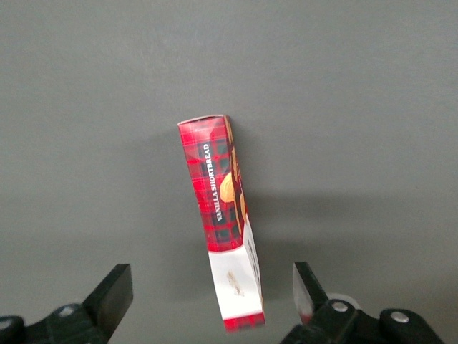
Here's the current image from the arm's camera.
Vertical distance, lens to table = 343 millimetres
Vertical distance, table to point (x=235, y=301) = 98 millimetres
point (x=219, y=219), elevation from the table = 101 millimetres
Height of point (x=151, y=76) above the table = 0 millimetres
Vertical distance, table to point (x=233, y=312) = 99 millimetres
